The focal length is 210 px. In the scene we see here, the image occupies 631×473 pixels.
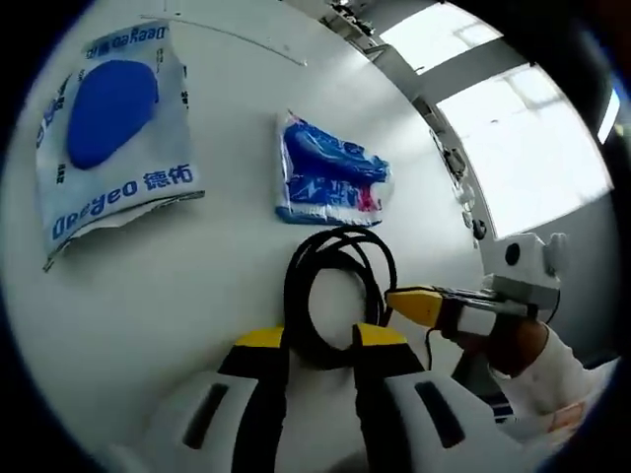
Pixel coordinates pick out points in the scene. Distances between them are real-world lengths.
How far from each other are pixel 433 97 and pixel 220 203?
2874mm

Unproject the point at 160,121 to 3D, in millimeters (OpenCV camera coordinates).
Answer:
(-105, -73, 90)

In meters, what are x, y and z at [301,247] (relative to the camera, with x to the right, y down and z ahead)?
(-0.014, 0.009, 0.143)

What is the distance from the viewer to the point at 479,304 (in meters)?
0.118

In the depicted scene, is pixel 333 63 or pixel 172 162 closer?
pixel 172 162

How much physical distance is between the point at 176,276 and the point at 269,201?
8.1cm

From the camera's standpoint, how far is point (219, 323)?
0.097m

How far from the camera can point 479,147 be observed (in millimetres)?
1620

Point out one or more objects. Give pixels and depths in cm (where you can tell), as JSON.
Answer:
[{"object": "bigger white bag", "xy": [113, 128]}, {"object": "black cable", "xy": [335, 296]}, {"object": "white table", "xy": [197, 286], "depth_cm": 9.6}]

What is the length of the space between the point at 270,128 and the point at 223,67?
0.315ft

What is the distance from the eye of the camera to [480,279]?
2.917 ft

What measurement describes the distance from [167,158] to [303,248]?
0.108 m

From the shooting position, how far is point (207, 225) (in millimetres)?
109

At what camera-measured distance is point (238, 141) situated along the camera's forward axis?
0.138 metres

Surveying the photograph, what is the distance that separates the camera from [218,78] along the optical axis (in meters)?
0.136

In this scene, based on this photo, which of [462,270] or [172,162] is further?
[462,270]

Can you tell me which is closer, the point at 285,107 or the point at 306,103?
the point at 285,107

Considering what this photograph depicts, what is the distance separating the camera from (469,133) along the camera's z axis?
1.688 meters
